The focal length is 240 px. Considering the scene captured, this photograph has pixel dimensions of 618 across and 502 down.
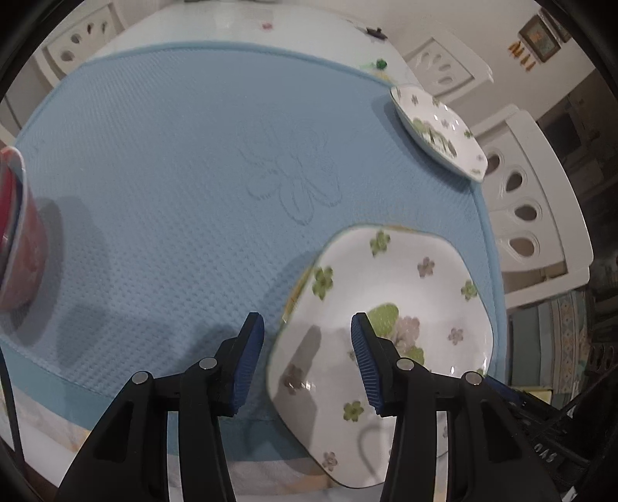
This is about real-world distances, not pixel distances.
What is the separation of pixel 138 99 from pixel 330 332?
31.4cm

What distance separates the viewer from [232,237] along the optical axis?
0.166 meters

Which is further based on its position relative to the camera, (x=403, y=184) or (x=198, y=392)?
(x=403, y=184)

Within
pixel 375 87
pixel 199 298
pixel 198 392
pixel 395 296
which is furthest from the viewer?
pixel 375 87

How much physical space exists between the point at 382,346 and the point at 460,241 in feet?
0.718

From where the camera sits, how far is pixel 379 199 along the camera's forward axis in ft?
0.712

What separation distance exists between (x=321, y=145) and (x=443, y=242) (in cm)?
14.7

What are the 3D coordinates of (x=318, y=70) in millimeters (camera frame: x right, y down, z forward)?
(18, -279, 272)

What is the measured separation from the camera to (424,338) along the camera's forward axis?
16.8 centimetres

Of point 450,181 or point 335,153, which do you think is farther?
point 450,181

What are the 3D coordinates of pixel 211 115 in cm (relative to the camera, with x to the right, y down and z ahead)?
(-9.5, -14.3, 19.4)

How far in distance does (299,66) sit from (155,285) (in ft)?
1.095

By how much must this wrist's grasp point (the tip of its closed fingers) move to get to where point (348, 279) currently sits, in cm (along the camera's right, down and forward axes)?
(2.7, -2.1, 1.8)

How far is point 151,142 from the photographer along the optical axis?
168mm

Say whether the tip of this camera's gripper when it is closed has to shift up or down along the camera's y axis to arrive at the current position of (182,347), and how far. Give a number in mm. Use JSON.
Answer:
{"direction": "down", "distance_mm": 24}

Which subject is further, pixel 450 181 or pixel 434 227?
pixel 450 181

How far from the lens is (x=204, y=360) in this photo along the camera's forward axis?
7.8cm

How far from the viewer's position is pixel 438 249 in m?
0.166

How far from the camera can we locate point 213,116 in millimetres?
195

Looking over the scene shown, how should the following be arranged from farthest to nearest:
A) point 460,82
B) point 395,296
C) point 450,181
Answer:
point 460,82 → point 450,181 → point 395,296

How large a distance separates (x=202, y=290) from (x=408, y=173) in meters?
0.241

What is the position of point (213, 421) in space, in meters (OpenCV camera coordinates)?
(-0.027, 0.047, 0.053)

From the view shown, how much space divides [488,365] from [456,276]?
89mm

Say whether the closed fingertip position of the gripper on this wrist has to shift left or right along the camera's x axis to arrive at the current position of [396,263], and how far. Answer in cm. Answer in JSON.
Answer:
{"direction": "right", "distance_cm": 6.5}

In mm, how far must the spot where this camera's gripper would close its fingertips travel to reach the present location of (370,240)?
64

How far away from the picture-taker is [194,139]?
18.1cm

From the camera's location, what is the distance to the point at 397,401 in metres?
0.062
